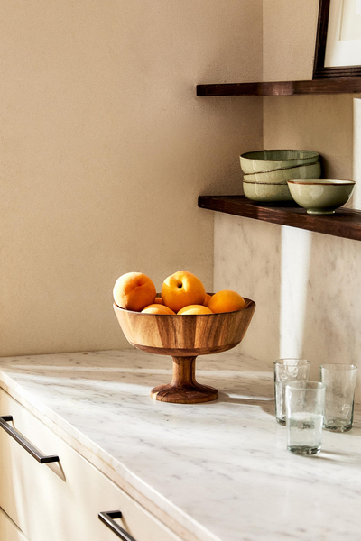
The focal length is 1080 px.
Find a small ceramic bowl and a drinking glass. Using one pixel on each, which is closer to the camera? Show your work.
Small ceramic bowl: pixel (275, 160), depth ≈ 223.9 cm
Drinking glass: pixel (304, 417), depth ≈ 179.0 cm
Comparison: 179.0 < 223.9
Answer: drinking glass
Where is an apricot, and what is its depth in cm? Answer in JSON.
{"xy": [182, 290], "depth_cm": 207.1}
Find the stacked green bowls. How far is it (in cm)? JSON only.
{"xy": [276, 172], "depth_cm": 217.8}
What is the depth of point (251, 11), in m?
2.438
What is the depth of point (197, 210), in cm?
248.7
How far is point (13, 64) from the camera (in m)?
2.286
